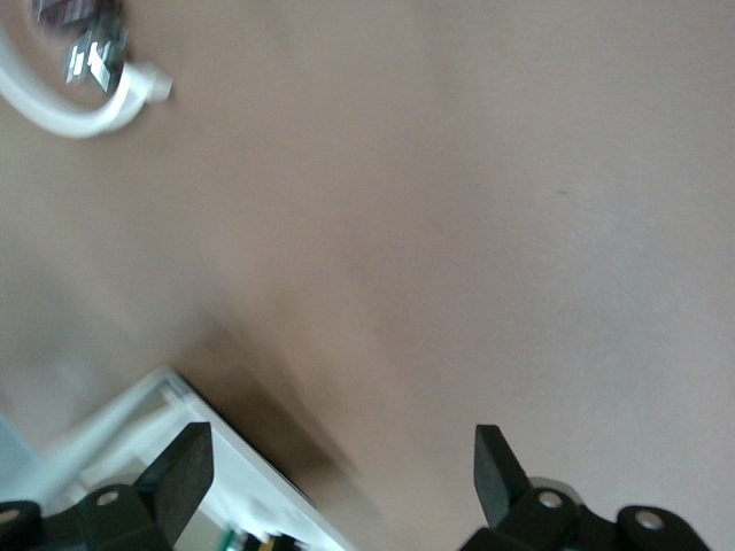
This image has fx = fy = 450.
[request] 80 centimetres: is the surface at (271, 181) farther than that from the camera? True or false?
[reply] false
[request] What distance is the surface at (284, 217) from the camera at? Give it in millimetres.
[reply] 376 millimetres
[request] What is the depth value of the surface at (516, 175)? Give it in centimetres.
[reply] 30.4 centimetres
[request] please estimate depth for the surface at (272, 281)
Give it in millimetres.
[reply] 416 millimetres
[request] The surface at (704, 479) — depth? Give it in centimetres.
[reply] 38.7 centimetres
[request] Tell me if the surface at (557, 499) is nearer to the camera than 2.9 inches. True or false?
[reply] false
